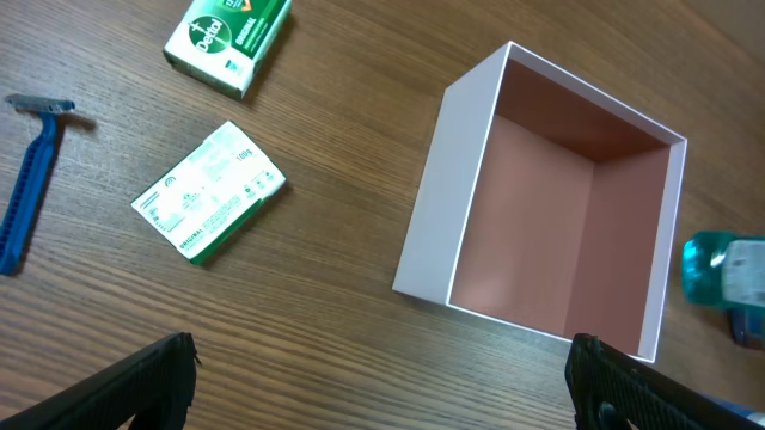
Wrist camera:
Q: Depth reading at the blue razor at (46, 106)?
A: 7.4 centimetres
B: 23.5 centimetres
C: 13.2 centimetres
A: B: 23.5 centimetres
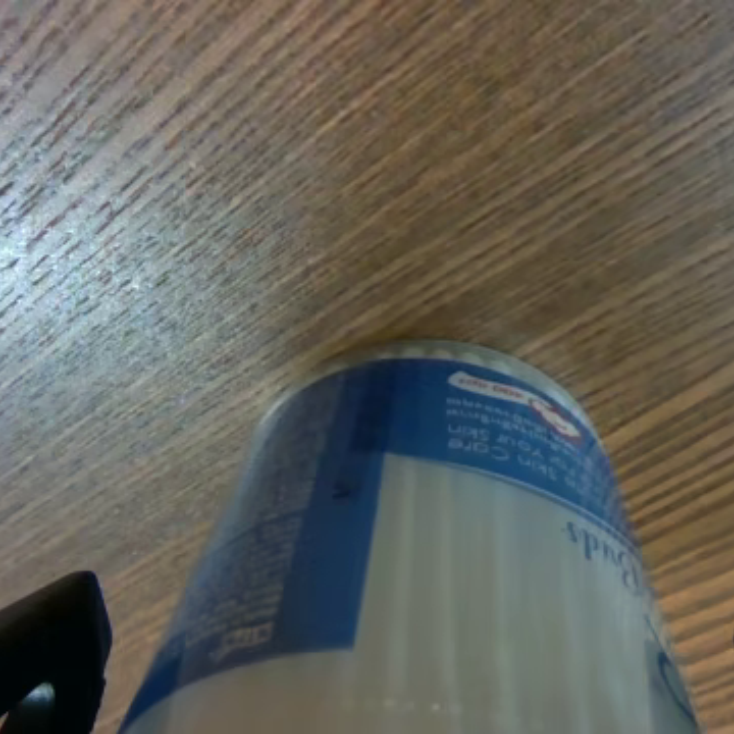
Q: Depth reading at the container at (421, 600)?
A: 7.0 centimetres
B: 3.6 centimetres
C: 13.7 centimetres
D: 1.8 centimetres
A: A: 7.0 centimetres
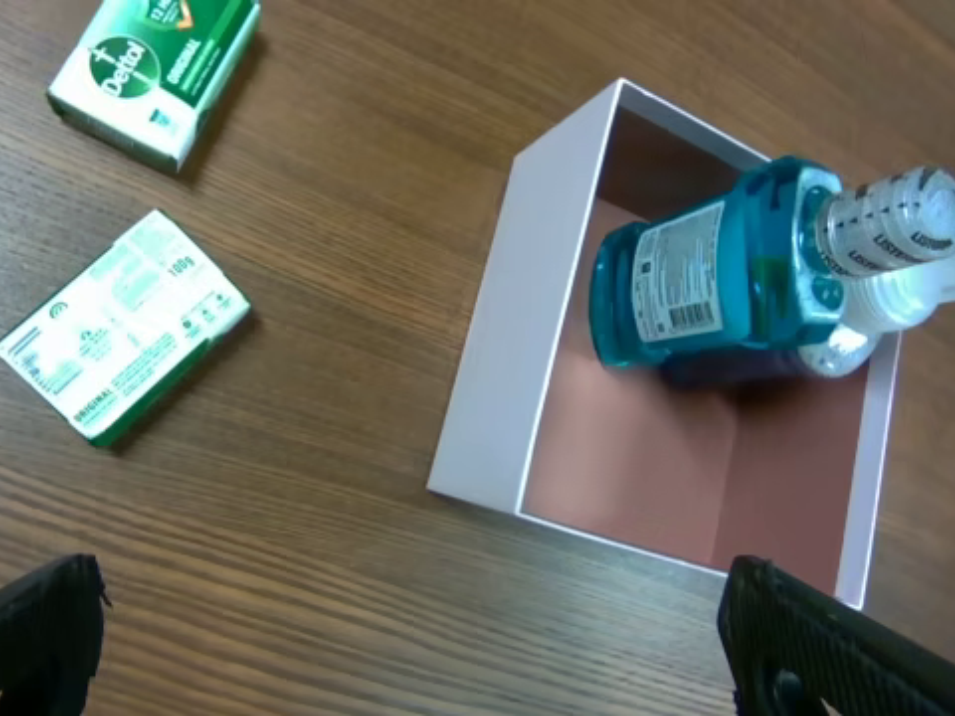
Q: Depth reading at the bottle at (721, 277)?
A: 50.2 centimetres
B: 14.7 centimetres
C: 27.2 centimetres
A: C: 27.2 centimetres
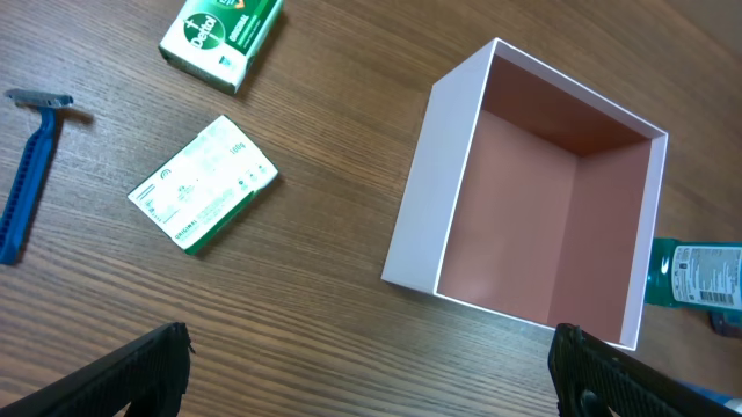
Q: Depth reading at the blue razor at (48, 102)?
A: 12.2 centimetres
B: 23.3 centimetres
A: B: 23.3 centimetres
